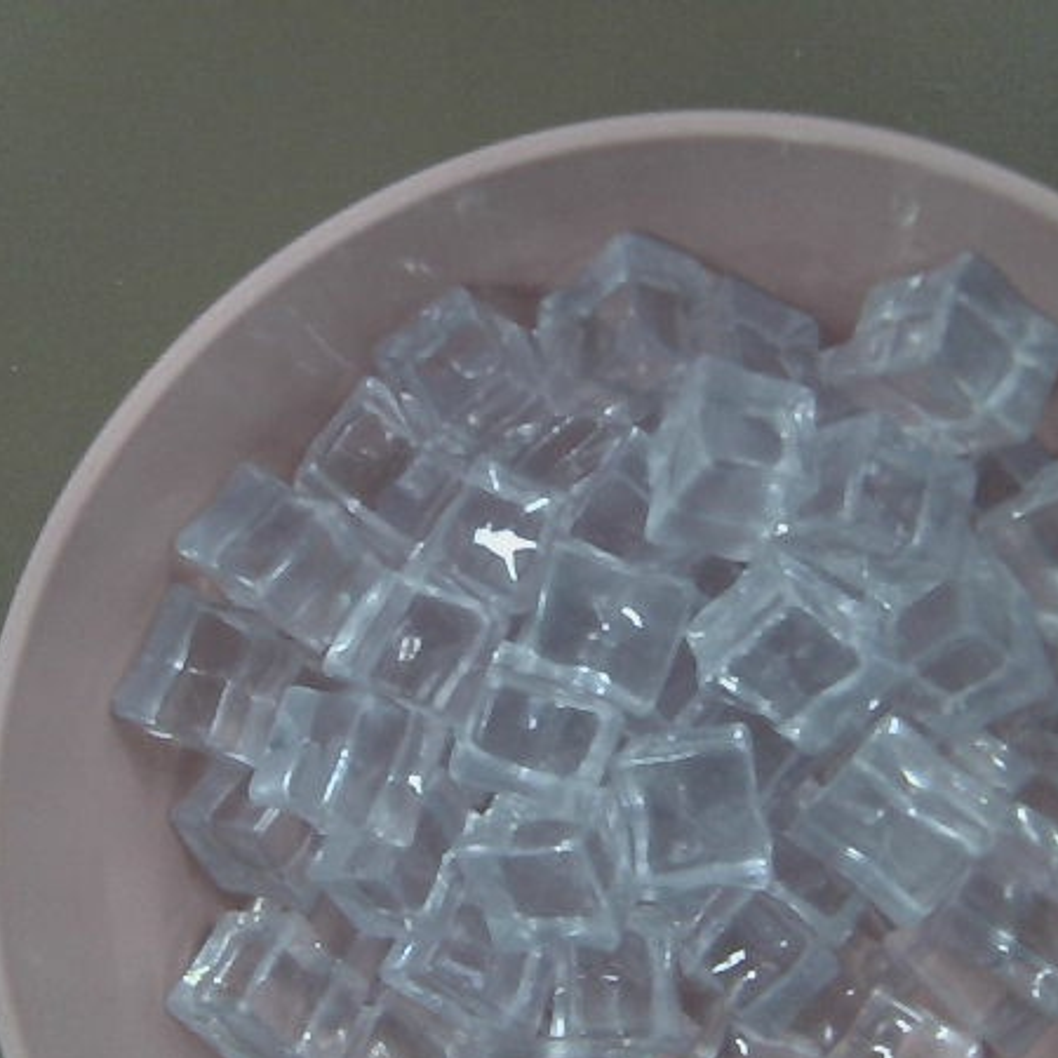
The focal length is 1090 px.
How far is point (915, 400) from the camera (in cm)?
16.6
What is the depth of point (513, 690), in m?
0.184
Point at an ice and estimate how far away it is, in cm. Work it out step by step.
Position in the image: (946, 353)
Edges: (865, 299), (1045, 400)
Span in pixels = √((1045 - 865)² + (400 - 299)²) = 206 px
True span ≈ 3.1 cm
Distance = focal length × true span / span in pixels = 1090 × 3.1 / 206 = 16.4 cm
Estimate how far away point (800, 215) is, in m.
0.158
